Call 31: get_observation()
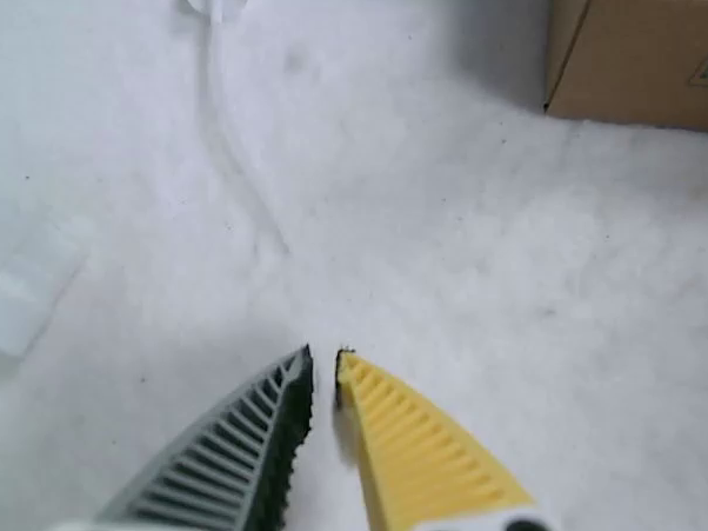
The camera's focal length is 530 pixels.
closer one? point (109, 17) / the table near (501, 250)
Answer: The table near (501, 250).
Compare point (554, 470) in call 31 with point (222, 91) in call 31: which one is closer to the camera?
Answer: Point (554, 470) in call 31.
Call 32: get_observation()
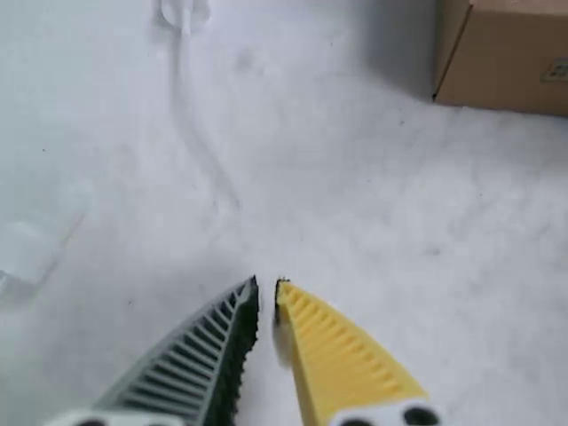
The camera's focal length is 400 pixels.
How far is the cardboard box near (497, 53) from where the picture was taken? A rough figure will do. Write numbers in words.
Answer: Seven inches.
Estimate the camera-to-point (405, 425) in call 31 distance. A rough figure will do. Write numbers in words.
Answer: Four inches.
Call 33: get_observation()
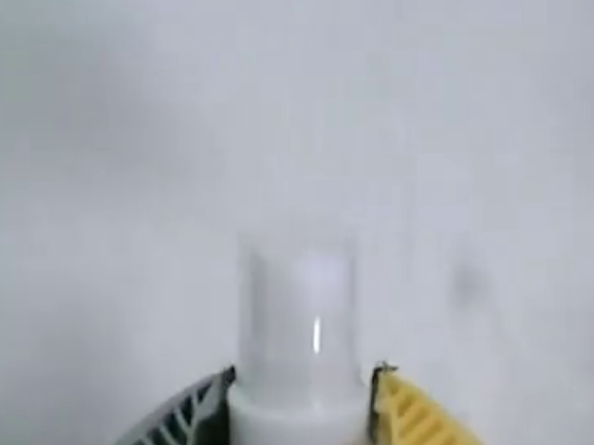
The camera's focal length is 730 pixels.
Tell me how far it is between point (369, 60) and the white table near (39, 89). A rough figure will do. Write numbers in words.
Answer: Four inches.
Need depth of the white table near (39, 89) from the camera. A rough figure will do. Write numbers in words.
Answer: Eight inches.
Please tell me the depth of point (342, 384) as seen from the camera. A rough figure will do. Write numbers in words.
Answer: Five inches.
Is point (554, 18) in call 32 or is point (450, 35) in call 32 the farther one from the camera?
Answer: Point (450, 35) in call 32.
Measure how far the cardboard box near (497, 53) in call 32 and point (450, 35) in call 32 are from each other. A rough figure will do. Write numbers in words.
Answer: One inch.
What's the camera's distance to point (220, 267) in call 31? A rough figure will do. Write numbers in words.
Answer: Eight inches.
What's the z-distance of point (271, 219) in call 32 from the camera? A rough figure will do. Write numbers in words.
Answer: Eight inches.
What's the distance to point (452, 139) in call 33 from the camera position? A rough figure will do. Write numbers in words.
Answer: Eight inches.
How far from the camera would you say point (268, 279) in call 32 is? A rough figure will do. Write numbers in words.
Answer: Eight inches.
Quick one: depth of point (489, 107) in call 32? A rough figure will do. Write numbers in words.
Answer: Eight inches.
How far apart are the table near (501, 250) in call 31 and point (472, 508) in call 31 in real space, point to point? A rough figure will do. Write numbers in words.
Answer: Five inches.
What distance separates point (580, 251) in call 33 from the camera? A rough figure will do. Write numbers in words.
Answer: Eight inches.
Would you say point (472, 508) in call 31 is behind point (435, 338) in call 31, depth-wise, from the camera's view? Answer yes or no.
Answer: No.
